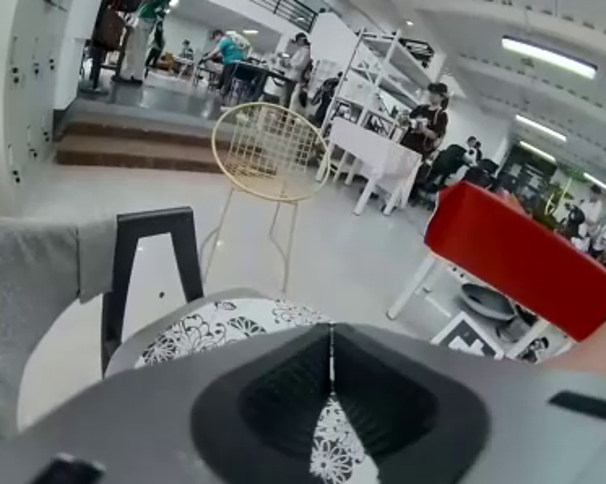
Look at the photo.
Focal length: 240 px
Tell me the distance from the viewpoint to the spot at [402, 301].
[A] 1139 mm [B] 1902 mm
A
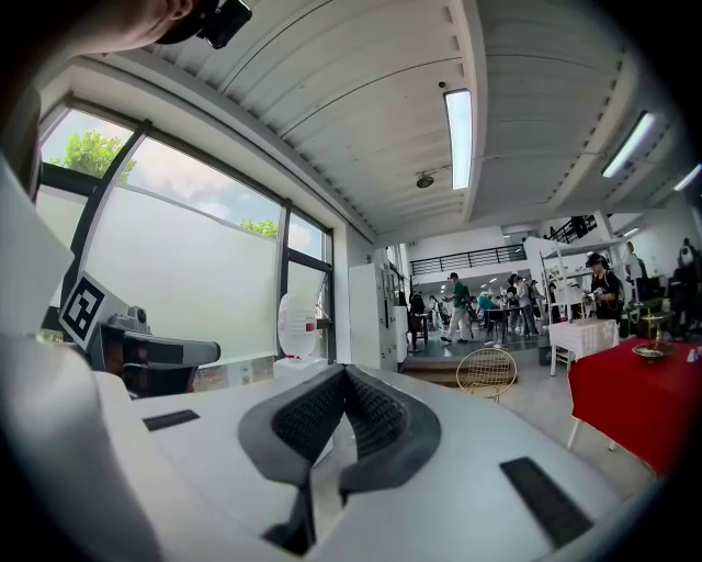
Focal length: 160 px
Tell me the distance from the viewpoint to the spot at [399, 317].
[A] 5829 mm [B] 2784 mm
B
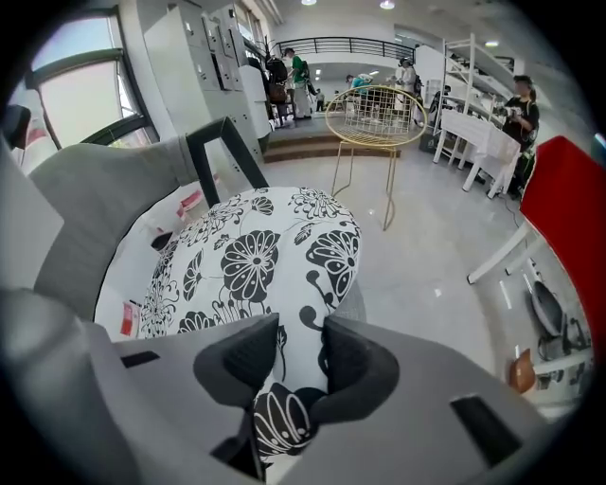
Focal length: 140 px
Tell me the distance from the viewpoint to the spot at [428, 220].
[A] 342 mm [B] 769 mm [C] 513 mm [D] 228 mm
B
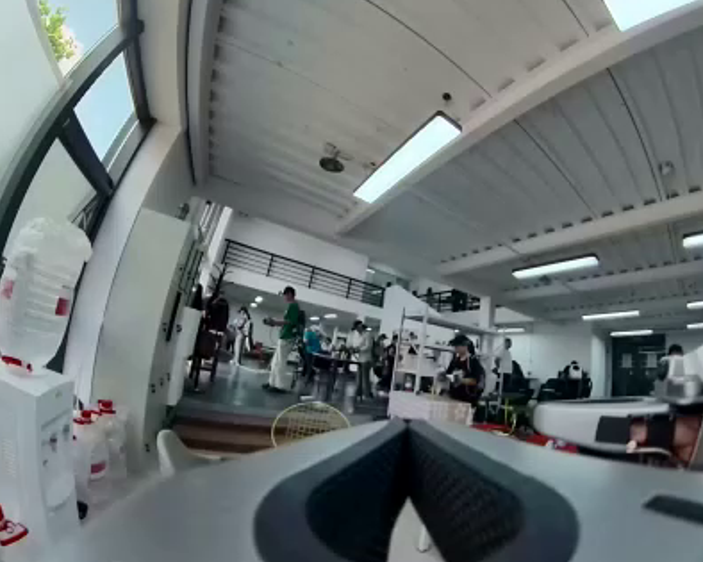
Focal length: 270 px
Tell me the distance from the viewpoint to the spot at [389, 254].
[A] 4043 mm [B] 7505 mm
A
